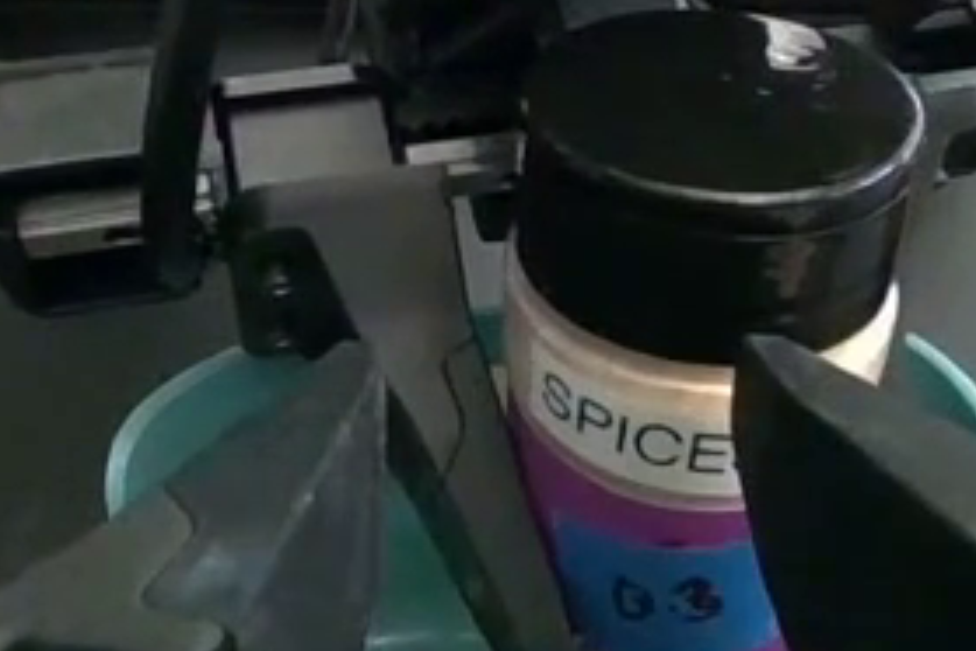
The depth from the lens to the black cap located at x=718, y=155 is 12 cm.
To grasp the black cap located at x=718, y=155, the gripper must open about 4 cm.
